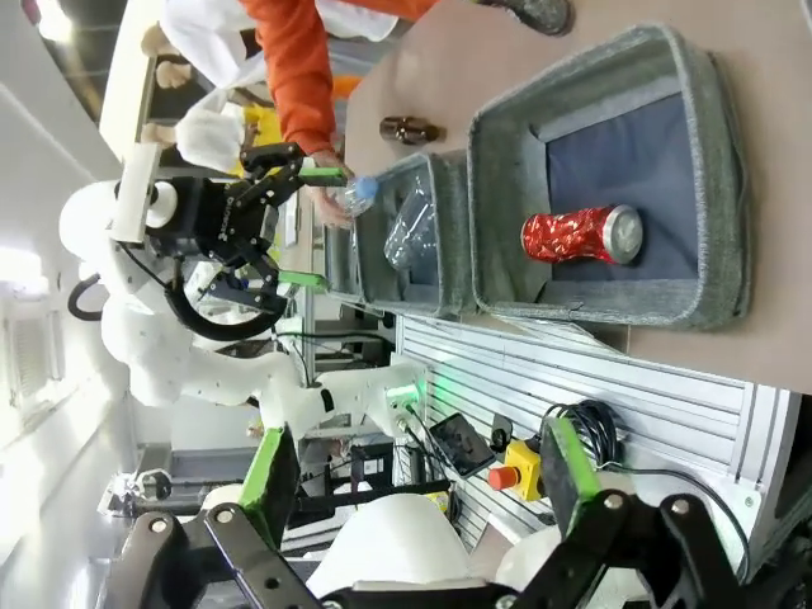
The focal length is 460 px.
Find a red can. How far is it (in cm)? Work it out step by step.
Pixel: (582, 236)
Edges: (582, 209), (582, 258)
Apparent size = 258 − 209 = 49 px
Physical size ≈ 4.6 cm
Distance from the camera = focal length × physical size ÷ apparent size = 460 × 4.6 ÷ 49 = 43.2 cm
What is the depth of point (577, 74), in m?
0.35
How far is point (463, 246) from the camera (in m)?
0.58
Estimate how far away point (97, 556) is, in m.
2.77
